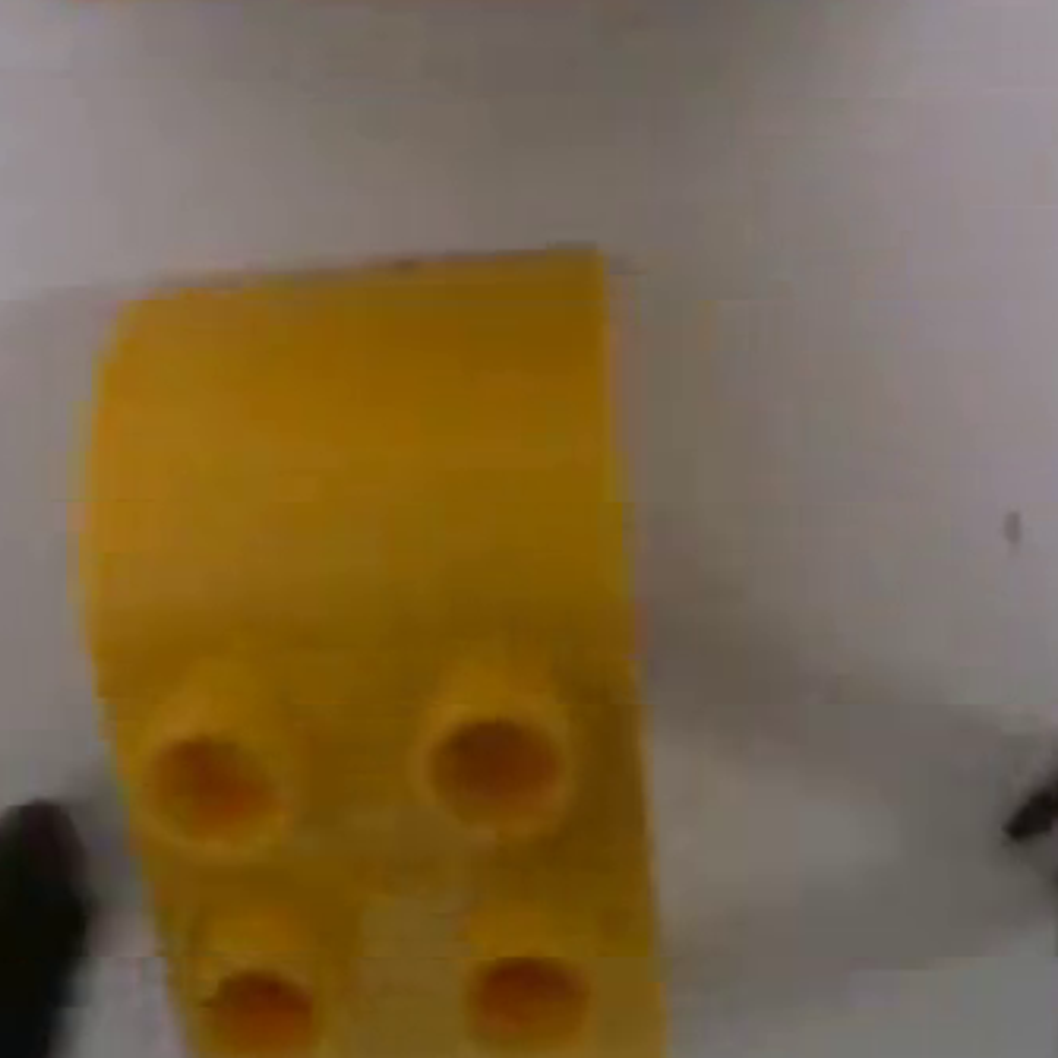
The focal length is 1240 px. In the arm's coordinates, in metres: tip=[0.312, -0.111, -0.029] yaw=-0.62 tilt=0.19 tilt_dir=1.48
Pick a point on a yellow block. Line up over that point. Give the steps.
Yellow block: at (374, 667)
Where the gripper would land: (579, 860)
Error right in the picture: about -0.009 m
Error up in the picture: about 0.028 m
Picture right, in the arm's axes = (cos(yaw), sin(yaw)) = (cos(-0.62), sin(-0.62)) = (0.814, -0.581)
Picture up, in the arm's axes = (-sin(yaw), cos(yaw)) = (0.581, 0.814)
Move = error right * picture right + error up * picture up = -0.009 * (0.814, -0.581) + 0.028 * (0.581, 0.814) = (0.009, 0.028) m
New position = tip + move = (0.312, -0.111) + (0.009, 0.028) = (0.321, -0.083) m
Length of the move = sqrt(0.009^2 + 0.028^2) = 0.029 m
Already lined up (within 0.02 m)? 0.029 >= 0.02, so no
